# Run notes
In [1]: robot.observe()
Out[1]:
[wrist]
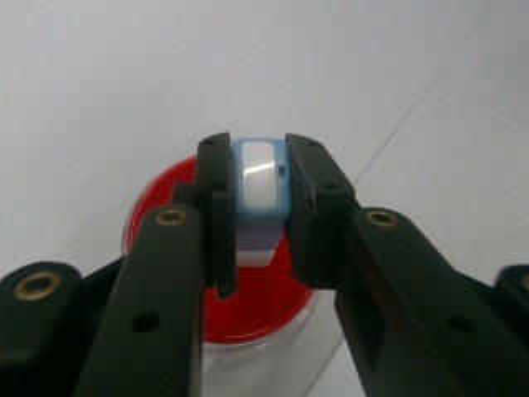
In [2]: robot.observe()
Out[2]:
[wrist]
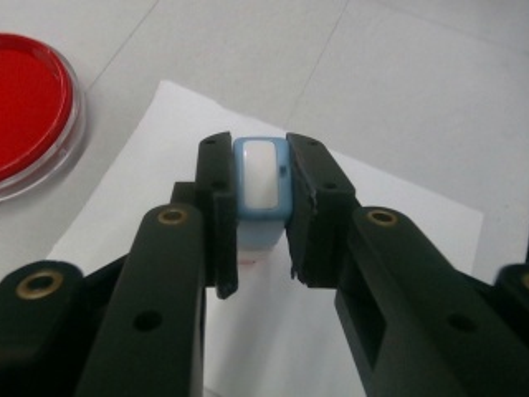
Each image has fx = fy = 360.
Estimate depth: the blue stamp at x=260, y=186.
Approximately 4.0 inches.
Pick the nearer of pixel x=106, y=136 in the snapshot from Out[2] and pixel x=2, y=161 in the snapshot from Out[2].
Pixel x=2, y=161 in the snapshot from Out[2].
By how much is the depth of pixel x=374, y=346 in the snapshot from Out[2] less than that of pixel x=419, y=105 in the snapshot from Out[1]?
4.7 inches.
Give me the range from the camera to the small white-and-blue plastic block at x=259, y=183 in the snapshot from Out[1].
Approximately 4.0 inches.
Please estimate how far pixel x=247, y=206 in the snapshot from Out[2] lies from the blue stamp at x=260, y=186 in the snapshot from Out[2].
Approximately 0.3 inches.
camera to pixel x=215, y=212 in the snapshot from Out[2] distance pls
Approximately 3.3 inches.
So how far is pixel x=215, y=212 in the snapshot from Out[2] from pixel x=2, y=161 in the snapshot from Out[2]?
Approximately 4.0 inches.
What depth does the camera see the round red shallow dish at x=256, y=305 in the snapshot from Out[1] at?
Approximately 5.1 inches.
